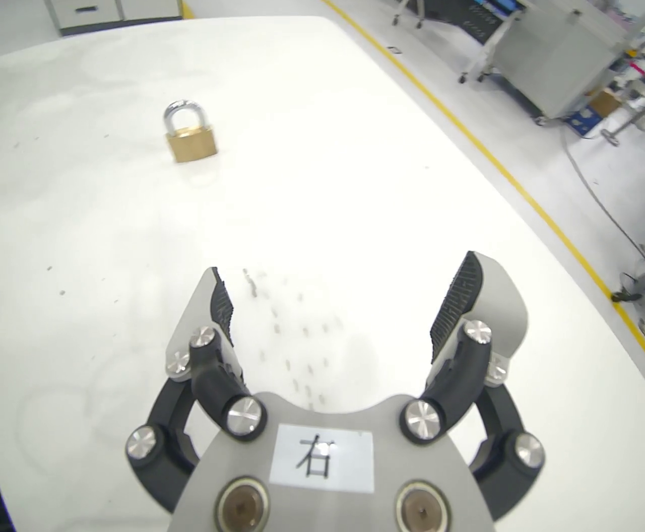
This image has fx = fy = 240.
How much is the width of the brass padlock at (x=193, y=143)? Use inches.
1.6 in
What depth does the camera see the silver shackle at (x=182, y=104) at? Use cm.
21.8 cm
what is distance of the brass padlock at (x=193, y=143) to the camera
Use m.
0.240 m
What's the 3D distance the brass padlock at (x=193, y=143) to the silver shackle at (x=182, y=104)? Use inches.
1.4 in
